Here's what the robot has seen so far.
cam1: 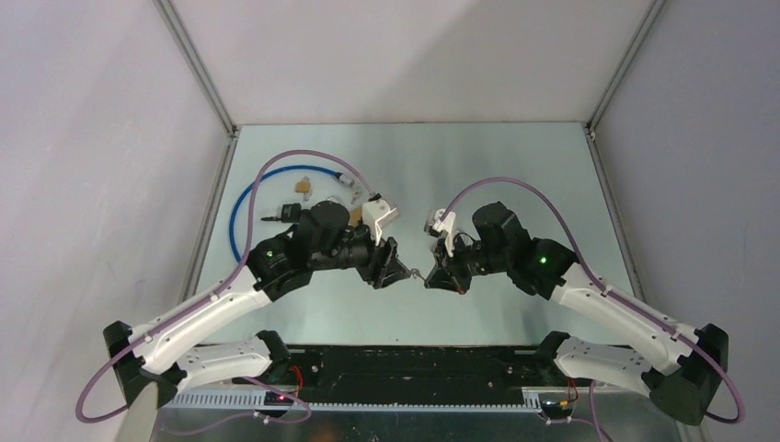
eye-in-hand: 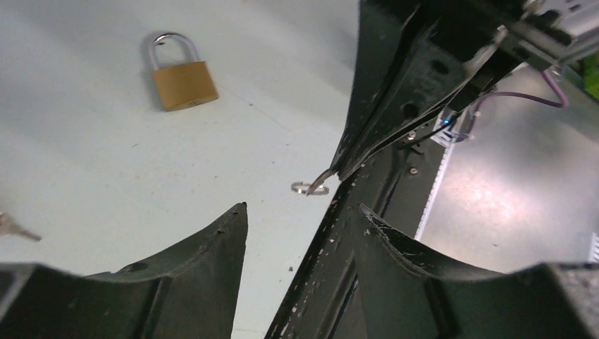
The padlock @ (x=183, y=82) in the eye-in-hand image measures 6.4 centimetres across.
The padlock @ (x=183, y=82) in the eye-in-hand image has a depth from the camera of 36.3 centimetres.
